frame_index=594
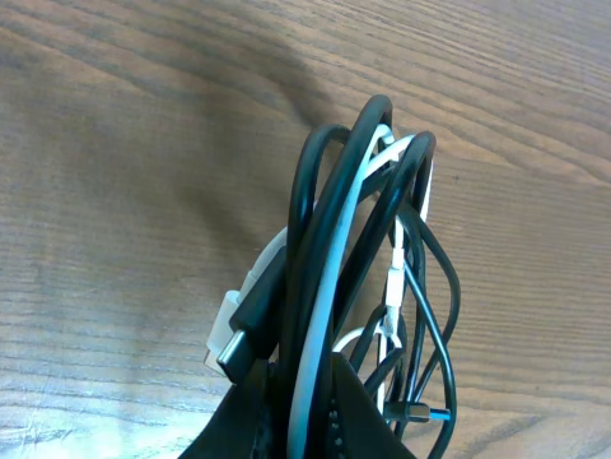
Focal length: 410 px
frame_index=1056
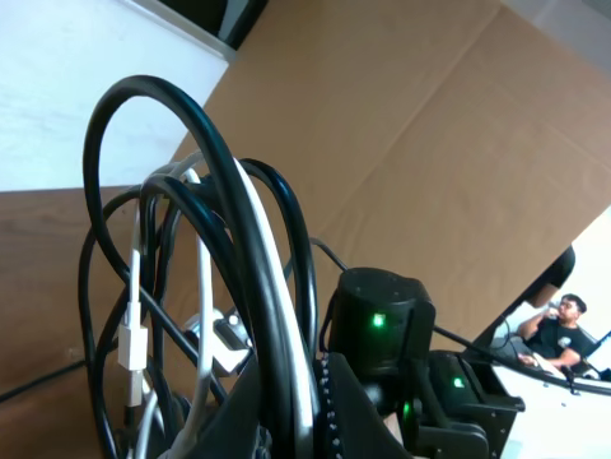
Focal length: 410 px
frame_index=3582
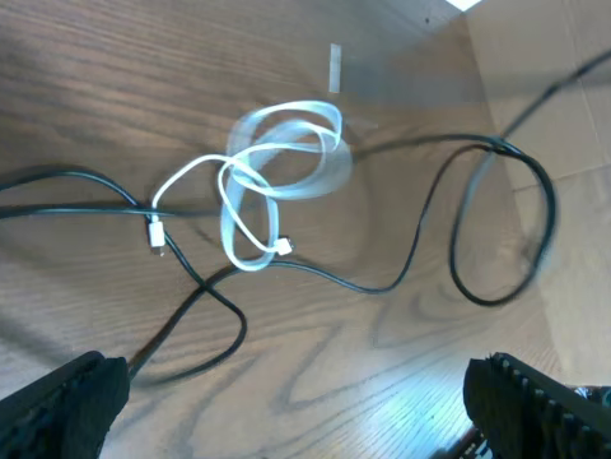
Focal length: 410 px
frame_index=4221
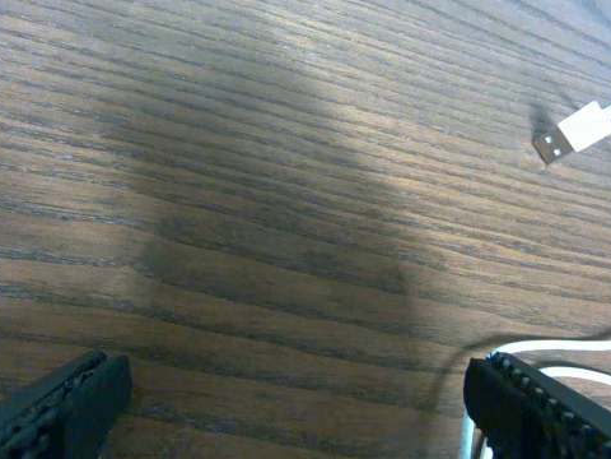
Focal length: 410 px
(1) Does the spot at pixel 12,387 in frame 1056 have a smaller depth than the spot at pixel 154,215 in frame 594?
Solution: no
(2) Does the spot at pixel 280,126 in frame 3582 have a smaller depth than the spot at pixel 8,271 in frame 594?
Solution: no
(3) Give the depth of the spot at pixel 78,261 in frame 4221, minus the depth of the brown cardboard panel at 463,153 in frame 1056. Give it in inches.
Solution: -29.5 in
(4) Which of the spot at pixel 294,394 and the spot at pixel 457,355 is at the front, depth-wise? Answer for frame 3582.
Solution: the spot at pixel 294,394
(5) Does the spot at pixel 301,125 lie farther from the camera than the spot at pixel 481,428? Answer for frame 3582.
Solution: yes
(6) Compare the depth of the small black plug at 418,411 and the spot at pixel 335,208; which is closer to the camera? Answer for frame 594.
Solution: the spot at pixel 335,208
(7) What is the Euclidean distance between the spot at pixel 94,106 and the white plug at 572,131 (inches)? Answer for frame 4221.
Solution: 7.0 in
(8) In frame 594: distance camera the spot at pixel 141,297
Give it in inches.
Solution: 8.7 in
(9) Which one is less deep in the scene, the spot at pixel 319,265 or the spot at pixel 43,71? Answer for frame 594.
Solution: the spot at pixel 319,265
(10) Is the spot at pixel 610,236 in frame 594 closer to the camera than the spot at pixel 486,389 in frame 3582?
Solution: no
